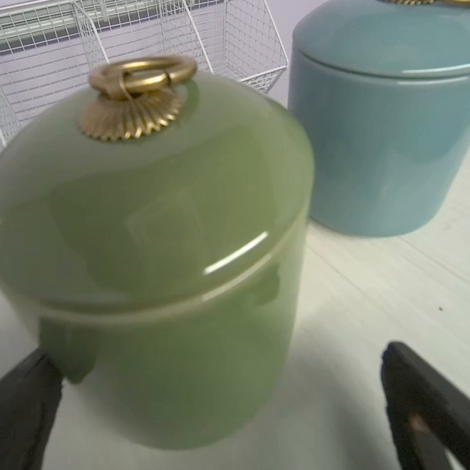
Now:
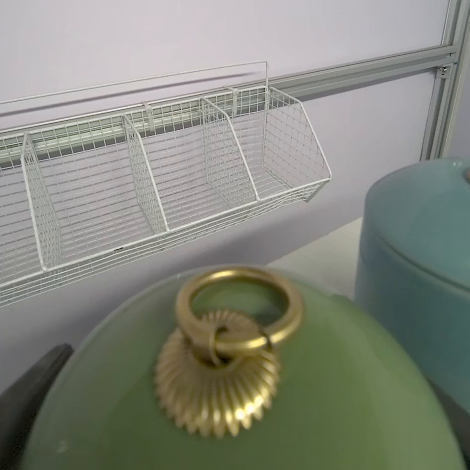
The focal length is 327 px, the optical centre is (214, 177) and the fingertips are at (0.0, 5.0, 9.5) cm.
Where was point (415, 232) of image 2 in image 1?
[332, 41]
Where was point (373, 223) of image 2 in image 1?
[300, 45]
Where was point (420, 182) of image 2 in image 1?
[341, 6]
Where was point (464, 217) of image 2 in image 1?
[367, 22]
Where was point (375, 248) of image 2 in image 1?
[301, 71]
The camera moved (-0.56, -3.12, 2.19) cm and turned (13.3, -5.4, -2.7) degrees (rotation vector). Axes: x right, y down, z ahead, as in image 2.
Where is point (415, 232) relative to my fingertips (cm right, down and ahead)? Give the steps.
Same point in image 1: (332, 41)
Lens distortion: small, but non-square pixels can throw off triangulation
Depth by eye ≈ 9.7 cm
Right of the camera = (x - centre x) * depth / focal length = (415 - 214) * 9.7 / 327 = 6.0 cm
Down from the camera = (y - centre y) * depth / focal length = (232 - 177) * 9.7 / 327 = 1.6 cm
From the fingertips = (right, down, depth) - fingertips = (6.0, 1.6, 9.7) - (0.0, 5.0, 9.5) = (6.0, -3.4, 0.2) cm
Would the fingertips close on that exact spot? no
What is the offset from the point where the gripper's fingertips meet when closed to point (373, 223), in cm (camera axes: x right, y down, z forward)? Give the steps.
Same point in image 1: (300, 45)
Lens distortion: small, but non-square pixels can throw off triangulation
Depth by eye ≈ 11.0 cm
Right of the camera ≈ 5.3 cm
Down from the camera ≈ 1.4 cm
From the fingertips = (right, down, depth) - fingertips = (5.3, 1.4, 11.0) - (0.0, 5.0, 9.5) = (5.3, -3.6, 1.5) cm
Would the fingertips close on that exact spot? no
